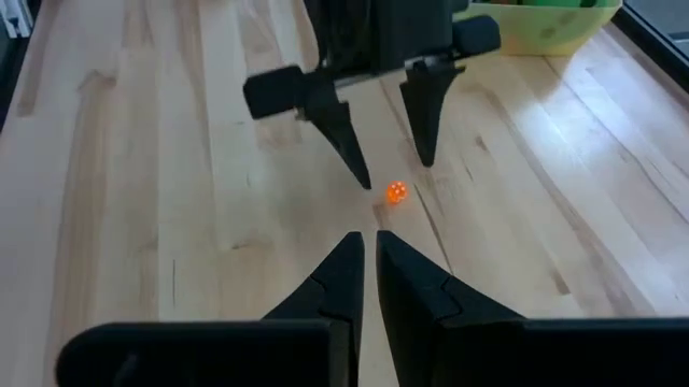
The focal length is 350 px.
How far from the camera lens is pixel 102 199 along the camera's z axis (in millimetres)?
297

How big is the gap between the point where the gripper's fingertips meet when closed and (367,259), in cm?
17.7

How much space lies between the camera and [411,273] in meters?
0.078

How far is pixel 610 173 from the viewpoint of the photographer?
338 mm

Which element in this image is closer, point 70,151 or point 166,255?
point 166,255

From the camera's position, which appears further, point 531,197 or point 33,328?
point 531,197

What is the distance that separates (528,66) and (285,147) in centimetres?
30.5

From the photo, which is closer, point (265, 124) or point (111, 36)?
point (265, 124)

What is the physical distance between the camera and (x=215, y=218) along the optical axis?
29.3 centimetres

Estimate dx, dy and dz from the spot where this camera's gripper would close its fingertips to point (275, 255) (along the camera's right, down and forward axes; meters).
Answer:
(-0.064, 0.032, 0.171)

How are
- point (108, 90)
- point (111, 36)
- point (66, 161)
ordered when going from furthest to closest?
point (111, 36), point (108, 90), point (66, 161)

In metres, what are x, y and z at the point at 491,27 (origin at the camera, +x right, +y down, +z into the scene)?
(0.107, -0.118, 0.251)

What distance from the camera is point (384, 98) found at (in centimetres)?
37.6

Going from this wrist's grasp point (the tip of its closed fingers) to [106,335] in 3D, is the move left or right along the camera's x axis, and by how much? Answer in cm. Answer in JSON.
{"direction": "left", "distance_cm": 3.4}

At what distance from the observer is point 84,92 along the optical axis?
35.9 cm

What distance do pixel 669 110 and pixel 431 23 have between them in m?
0.374

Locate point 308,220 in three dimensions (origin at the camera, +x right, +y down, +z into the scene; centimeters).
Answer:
(-2.8, 2.4, 29.6)

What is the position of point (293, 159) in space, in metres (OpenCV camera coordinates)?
(-0.045, -0.030, 0.328)

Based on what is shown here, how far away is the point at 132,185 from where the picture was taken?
306 millimetres

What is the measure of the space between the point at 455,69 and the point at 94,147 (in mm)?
324

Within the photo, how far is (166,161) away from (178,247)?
89 millimetres

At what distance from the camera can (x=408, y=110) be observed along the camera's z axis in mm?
288

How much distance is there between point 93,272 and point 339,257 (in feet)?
0.865

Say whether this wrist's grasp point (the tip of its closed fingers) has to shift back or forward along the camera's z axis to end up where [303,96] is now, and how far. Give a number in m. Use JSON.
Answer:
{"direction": "forward", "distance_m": 0.114}

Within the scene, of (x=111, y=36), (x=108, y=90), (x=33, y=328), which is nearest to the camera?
(x=33, y=328)

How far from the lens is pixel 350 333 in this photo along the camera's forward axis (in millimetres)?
53

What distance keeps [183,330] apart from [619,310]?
33.8cm
